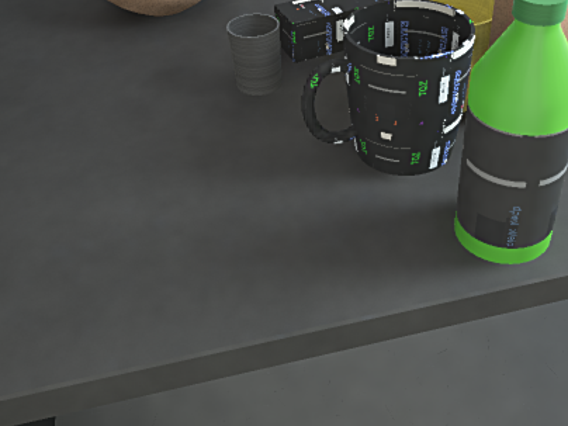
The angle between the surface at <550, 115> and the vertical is 1°.
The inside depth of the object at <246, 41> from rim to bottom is 0.056 metres.
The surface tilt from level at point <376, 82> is 88°.
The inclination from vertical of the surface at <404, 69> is 0°.
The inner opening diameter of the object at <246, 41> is 0.045 metres.
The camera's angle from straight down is 48°.
